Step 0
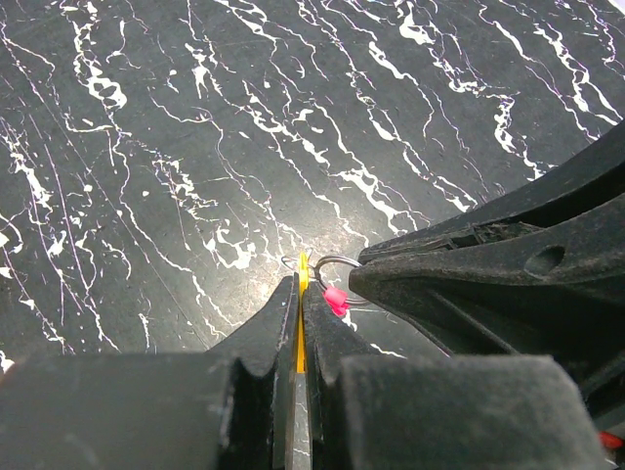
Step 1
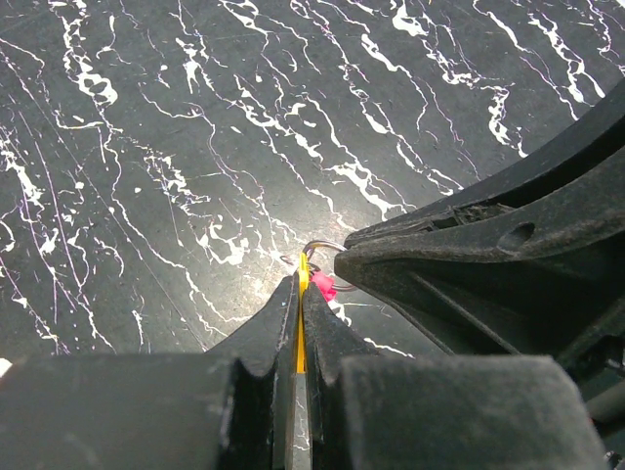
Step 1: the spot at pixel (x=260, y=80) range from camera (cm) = 36.8
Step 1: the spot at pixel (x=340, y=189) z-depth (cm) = 34.7
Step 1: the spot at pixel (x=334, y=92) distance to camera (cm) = 37.3
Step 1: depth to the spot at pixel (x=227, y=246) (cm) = 32.3
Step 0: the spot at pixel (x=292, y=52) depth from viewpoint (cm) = 38.5
